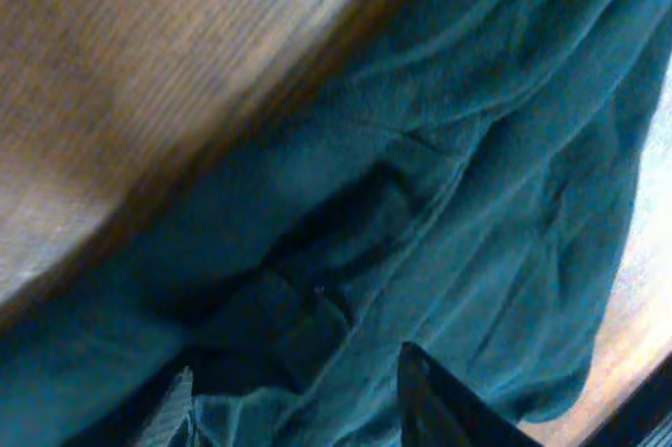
Input: After a 7 centimetres push forward along its pointing axis, is the end effector still shy of the cloth @ (x=412, y=219)?
Output: no
Input: Up or down in the image to point at the cloth @ (x=412, y=219)? Tell me briefly.
Output: Up, in its own frame.
Input: left shift needed to align gripper with the cloth @ (x=412, y=219)?
Output: no
